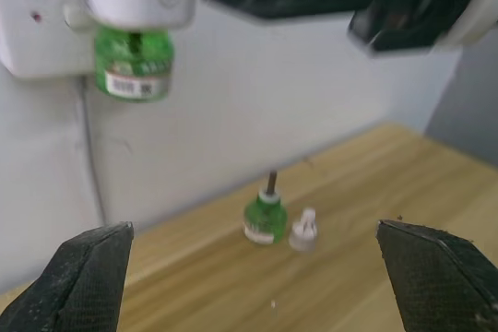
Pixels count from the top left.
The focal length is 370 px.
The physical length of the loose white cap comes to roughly 1.6 in.
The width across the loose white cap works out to 1.0 in.
